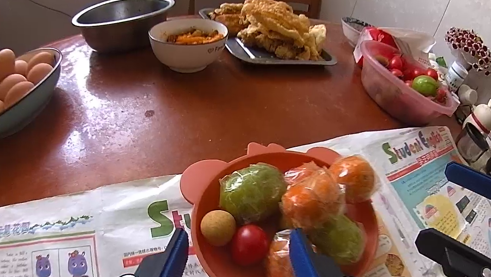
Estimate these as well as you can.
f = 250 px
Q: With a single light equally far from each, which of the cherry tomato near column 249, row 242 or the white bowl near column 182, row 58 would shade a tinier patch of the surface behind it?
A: The cherry tomato.
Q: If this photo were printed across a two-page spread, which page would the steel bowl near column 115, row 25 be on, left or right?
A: Left.
